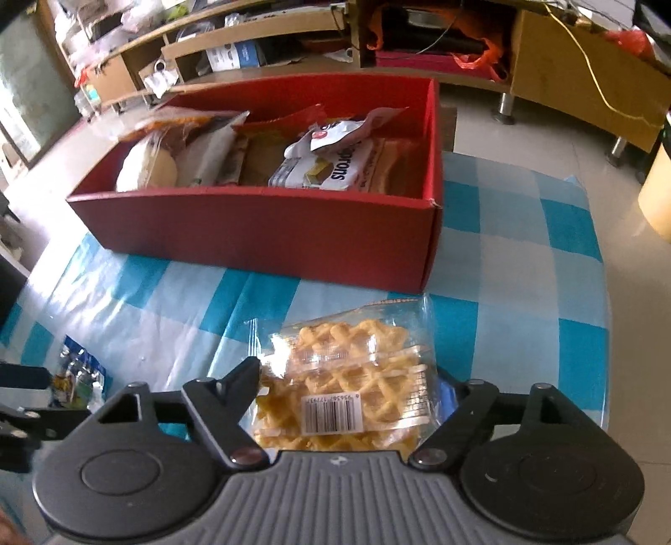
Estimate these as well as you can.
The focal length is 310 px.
Query: What's the depth of the waffle pack located at (347, 385) in this frame?
Result: 11.9 centimetres
Query: What's the depth of point (427, 100) in this frame?
Result: 23.3 centimetres
Query: What's the depth of point (564, 361) in this frame?
Result: 14.7 centimetres
